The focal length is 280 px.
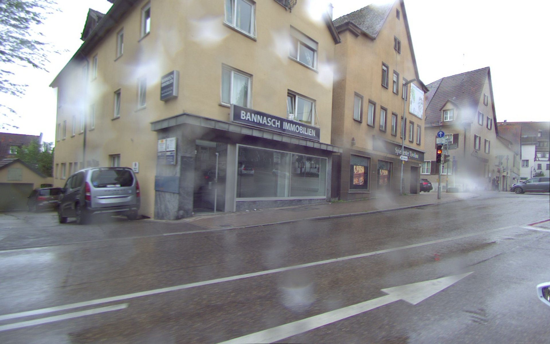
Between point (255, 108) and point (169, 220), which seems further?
point (255, 108)

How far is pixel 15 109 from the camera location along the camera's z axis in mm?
12094

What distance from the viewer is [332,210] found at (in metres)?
10.2

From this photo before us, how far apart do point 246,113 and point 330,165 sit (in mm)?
6742

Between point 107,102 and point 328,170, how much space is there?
11.7 meters

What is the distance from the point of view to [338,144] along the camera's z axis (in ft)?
52.1

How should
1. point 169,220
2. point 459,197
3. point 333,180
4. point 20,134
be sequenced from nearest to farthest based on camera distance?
point 169,220
point 333,180
point 459,197
point 20,134

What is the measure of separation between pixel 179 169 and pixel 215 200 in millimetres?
2117

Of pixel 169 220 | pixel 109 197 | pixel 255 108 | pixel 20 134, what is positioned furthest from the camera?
pixel 20 134

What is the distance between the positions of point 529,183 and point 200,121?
97.5 feet

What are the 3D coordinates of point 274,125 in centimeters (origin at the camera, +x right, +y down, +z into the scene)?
(-11, -190, 1143)

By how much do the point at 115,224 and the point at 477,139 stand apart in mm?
41812

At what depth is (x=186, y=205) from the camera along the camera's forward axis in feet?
29.6

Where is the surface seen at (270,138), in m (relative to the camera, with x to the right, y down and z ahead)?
(-0.28, -1.40, 11.72)

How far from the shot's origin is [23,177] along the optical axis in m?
23.5

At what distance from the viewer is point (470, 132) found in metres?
34.5

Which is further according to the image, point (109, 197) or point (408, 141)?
point (408, 141)

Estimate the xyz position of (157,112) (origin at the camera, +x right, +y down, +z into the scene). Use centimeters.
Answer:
(-424, -208, 1001)

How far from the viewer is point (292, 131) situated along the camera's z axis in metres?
12.2

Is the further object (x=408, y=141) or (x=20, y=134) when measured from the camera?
(x=20, y=134)

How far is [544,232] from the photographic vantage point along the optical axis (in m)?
7.38

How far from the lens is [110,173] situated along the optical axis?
9.39 meters

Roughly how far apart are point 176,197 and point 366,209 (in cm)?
707
